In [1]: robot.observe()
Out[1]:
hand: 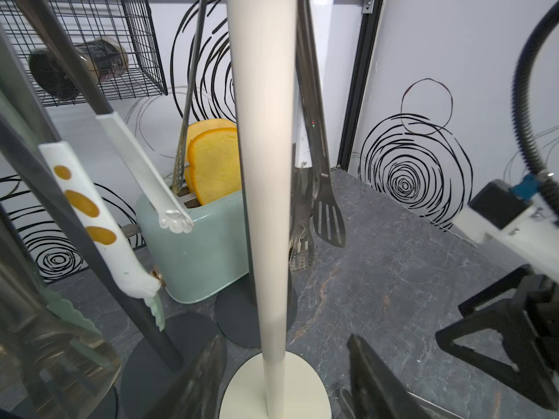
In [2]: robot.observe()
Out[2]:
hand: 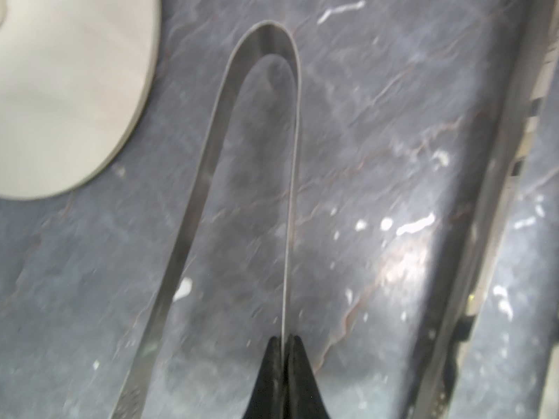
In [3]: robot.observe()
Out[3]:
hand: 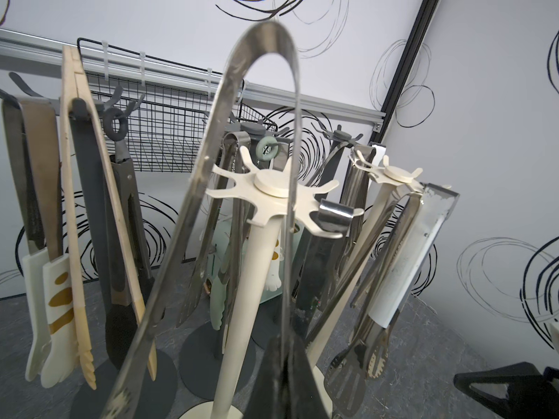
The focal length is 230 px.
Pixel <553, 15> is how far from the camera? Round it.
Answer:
Approximately 49 cm.
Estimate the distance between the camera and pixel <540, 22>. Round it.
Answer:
Approximately 50 cm.
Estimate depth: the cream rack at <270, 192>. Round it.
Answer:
Approximately 17 cm.
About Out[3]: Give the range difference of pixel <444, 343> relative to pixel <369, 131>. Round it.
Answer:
Approximately -23 cm.
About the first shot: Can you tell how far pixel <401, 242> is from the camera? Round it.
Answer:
Approximately 52 cm.
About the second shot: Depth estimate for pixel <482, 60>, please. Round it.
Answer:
Approximately 8 cm.
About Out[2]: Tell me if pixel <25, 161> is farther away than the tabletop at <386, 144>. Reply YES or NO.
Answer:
YES.
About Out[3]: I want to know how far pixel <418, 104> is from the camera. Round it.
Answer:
Approximately 71 cm.
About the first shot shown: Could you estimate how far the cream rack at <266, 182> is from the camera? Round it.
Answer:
Approximately 9 cm.
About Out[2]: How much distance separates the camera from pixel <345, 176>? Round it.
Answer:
Approximately 9 cm.
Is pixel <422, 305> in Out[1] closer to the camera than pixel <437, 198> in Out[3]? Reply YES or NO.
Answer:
NO.
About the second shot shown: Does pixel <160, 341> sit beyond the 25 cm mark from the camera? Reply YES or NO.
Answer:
NO.
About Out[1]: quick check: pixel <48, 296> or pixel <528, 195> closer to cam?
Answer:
Pixel <48, 296>.
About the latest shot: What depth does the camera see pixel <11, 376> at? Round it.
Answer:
Approximately 36 cm.
